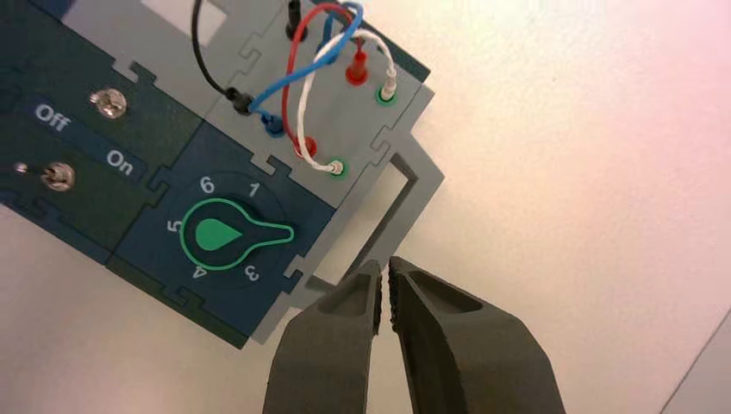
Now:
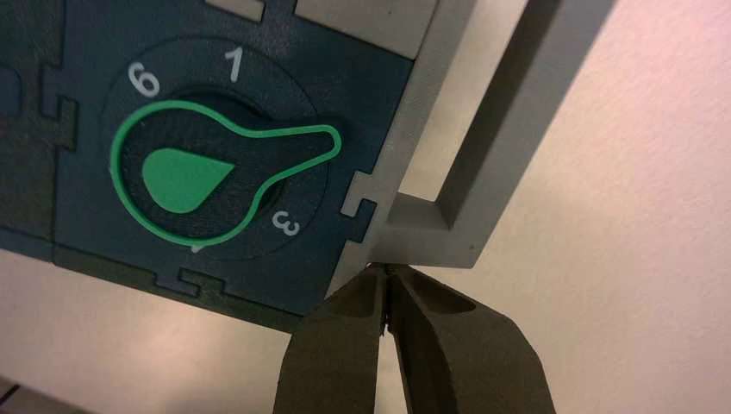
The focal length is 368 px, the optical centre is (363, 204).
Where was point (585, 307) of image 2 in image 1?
hidden
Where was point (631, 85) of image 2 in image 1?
[490, 179]
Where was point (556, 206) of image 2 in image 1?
[457, 256]
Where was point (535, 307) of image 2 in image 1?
hidden
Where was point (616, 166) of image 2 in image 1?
[491, 229]
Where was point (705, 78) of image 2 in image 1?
[530, 176]
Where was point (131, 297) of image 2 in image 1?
[139, 336]
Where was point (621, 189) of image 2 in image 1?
[497, 244]
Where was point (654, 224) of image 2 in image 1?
[524, 269]
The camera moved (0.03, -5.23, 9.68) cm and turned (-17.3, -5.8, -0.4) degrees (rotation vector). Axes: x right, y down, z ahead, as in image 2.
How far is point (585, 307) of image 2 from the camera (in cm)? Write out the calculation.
Same point in image 1: hidden, so can't triangulate
Depth ≈ 24.6 cm
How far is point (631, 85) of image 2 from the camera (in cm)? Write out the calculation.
Same point in image 1: (490, 179)
Lens distortion: small
Without the rotation = (490, 179) rotated by (17.3, 5.8, 0.4) degrees = (545, 59)
Disparity in x = 545 − 631 = -86 px
Pixels from centre = 545 − 363 = 182 px
Depth = (focal length × move right − pixels from centre × move ahead) ÷ disparity = (368 × 0.03 − 182 × 9.68) ÷ (-86) = (11.04 − 1761.76) ÷ (-86) = -1750.72 ÷ (-86) = 20.4 cm
